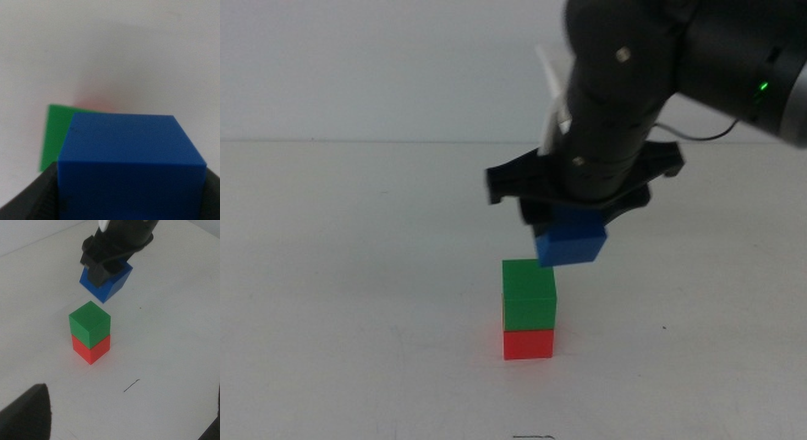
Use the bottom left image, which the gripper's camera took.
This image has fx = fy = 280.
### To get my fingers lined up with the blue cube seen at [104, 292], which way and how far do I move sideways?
left by 3.5 centimeters

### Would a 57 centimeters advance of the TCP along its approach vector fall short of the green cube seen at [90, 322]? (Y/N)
N

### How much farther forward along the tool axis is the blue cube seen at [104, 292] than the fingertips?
27.4 centimeters

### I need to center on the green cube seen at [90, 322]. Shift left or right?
left

